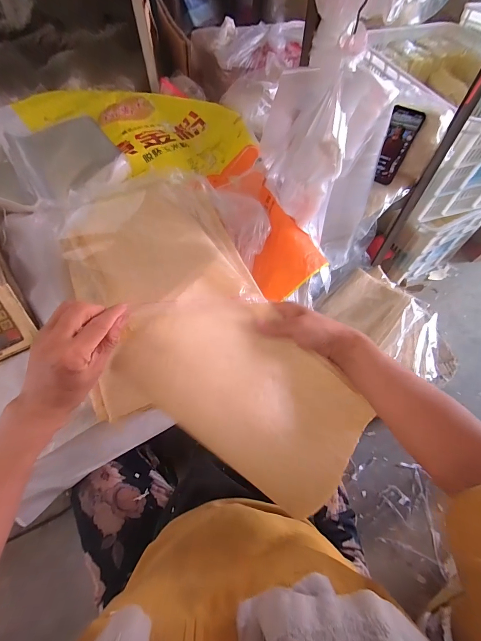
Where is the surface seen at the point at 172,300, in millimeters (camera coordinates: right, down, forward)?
(-81, -24, 346)

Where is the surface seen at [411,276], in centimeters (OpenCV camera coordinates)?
(76.2, -19.8, 130.7)

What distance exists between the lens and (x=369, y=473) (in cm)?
90.7

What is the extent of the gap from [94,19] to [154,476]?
1.350 metres

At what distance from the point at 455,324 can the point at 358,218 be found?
2.869 ft

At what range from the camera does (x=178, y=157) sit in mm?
695

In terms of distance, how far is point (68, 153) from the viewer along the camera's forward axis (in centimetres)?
68.7

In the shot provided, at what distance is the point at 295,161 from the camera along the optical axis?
0.476 m

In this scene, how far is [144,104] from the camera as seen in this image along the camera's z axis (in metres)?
0.785

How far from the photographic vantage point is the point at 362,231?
69.6cm

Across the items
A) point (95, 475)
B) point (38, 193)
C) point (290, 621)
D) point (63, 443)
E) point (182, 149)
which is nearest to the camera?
point (290, 621)

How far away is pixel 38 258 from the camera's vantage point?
50.0 cm

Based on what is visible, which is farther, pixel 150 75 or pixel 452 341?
pixel 452 341

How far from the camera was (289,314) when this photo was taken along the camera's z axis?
37.4cm

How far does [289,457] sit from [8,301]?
453 millimetres

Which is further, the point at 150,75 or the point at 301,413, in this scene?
the point at 150,75

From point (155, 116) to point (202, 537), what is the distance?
3.002 feet

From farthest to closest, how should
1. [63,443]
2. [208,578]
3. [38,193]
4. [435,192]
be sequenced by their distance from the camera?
[435,192] → [38,193] → [63,443] → [208,578]

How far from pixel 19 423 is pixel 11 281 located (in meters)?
0.293

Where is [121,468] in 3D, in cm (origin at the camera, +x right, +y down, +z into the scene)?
(-21.1, 26.3, 52.2)

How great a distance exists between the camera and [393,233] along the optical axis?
86.0 centimetres

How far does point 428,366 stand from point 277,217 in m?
0.701

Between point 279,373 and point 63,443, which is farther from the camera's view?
point 63,443
